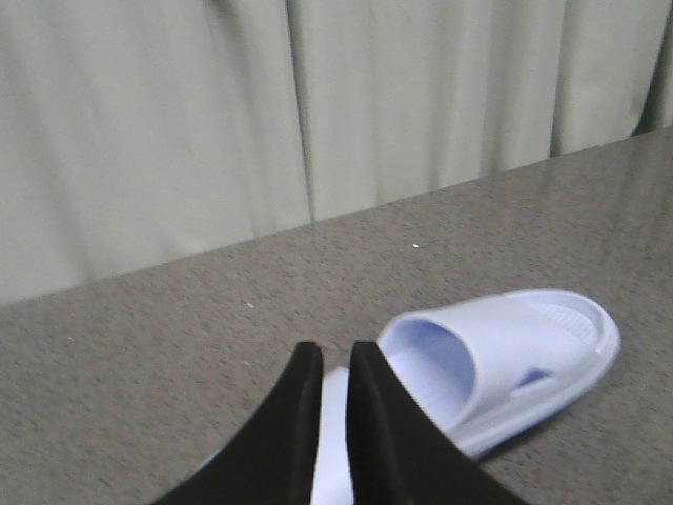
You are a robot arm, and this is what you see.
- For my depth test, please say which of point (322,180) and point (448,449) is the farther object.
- Point (322,180)
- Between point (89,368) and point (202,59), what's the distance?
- Approximately 11.5 in
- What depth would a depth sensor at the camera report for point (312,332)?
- Approximately 18.1 in
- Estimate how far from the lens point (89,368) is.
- Approximately 17.0 in
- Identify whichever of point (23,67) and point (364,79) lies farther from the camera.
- Point (364,79)
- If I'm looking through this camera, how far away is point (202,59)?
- Approximately 19.3 in
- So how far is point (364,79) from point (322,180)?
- Approximately 4.8 in
